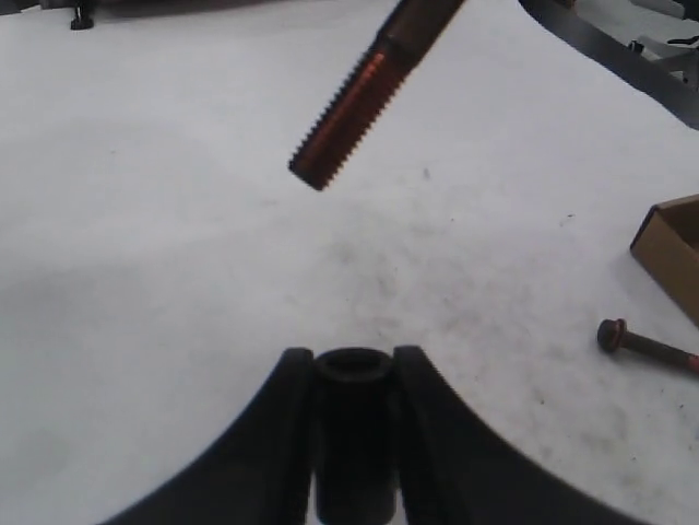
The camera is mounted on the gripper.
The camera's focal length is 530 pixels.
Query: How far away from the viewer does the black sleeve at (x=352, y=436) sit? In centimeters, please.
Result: Roughly 10.5 cm from the viewpoint.
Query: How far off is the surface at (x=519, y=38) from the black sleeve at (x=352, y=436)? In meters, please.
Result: About 0.583 m apart.
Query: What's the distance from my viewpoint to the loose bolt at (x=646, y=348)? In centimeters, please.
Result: 30.6 cm or so.
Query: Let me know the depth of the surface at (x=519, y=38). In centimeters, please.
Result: Close to 59.4 cm.
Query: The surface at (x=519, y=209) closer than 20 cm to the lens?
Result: no
